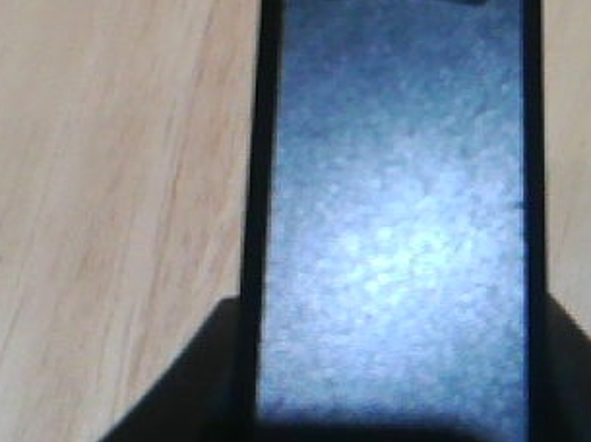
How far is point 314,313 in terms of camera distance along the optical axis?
93mm

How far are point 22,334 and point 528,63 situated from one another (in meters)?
0.119

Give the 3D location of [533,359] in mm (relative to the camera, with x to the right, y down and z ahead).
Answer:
(24, 14, 95)

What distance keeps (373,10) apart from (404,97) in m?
0.010

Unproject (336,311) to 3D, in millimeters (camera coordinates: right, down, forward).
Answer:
(4, 9, 93)

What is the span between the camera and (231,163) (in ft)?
0.631

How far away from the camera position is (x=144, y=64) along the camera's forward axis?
0.203 meters

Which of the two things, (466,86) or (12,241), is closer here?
(466,86)

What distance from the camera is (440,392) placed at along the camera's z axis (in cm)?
9.1

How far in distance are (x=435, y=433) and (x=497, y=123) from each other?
0.032 m

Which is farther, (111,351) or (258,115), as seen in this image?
(111,351)

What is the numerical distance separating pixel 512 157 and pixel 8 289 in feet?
0.395

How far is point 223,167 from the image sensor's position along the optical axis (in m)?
0.192

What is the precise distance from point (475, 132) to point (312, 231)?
2.0 centimetres

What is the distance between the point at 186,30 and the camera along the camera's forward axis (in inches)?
8.10

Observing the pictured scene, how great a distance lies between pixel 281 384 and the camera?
9.1 centimetres

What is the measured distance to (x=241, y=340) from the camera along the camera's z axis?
3.68 inches

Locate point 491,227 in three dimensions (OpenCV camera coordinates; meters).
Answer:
(0.020, 0.001, 0.095)

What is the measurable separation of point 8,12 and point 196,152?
0.185ft

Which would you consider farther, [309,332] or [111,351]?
[111,351]

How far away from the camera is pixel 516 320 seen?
0.300 ft
